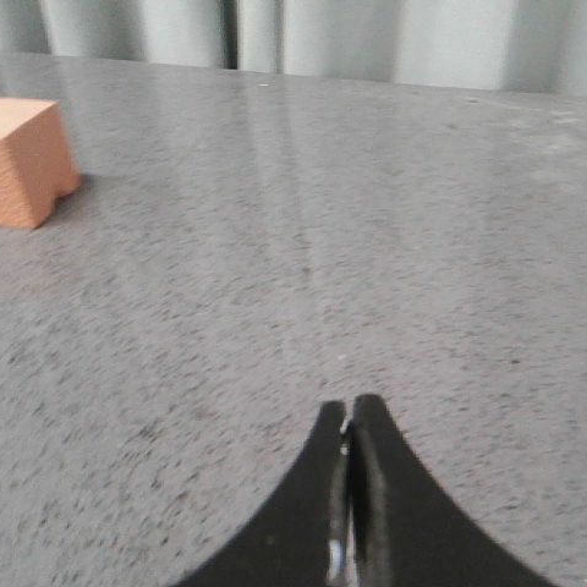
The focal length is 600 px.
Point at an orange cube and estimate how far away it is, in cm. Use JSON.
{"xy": [15, 163], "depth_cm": 34.6}
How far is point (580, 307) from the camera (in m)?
0.325
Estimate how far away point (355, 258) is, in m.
0.356
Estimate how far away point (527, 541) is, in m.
0.213
